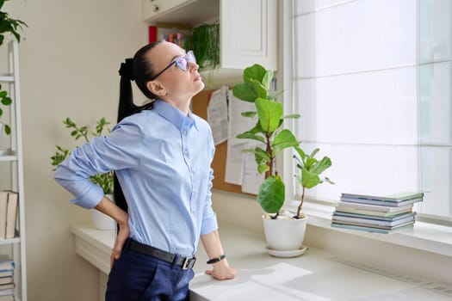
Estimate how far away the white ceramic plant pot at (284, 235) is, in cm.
182.9
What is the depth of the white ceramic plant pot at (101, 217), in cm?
242.8
